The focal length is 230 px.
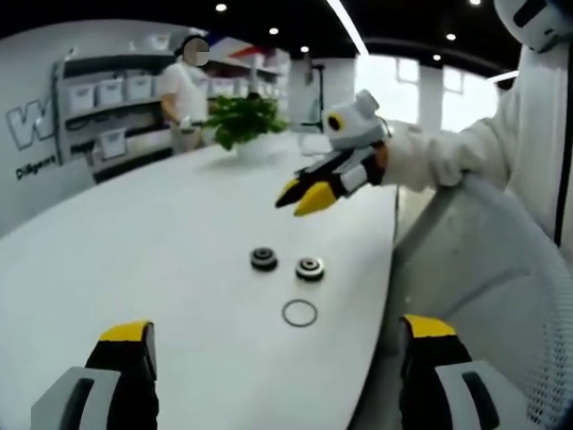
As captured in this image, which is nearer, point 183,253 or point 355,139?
point 355,139

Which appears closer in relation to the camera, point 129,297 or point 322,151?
point 129,297

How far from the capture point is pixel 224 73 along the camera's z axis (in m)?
3.027

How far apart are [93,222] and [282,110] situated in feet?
14.935

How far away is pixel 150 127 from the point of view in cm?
242.9

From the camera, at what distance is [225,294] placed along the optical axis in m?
0.294

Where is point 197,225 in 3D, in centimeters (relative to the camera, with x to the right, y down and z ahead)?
(-19.3, 2.3, 46.8)

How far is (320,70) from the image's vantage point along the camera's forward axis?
1988 mm

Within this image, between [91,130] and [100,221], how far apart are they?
2259mm

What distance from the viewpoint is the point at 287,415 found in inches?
5.86

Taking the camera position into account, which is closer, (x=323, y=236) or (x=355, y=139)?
(x=355, y=139)

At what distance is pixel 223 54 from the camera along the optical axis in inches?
122.61

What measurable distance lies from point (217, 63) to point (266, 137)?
2.541m

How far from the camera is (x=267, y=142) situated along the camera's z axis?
3.176ft

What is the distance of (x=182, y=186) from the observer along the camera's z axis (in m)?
0.710

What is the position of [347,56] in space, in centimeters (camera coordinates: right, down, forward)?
(151.2, -381.9, 440.1)

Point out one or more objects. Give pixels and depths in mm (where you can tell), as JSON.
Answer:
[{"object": "loose black rubber ring", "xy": [301, 313]}, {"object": "person", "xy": [185, 86]}, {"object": "potted plant", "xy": [242, 117], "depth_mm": 831}]

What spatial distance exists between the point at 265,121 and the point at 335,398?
0.884 meters
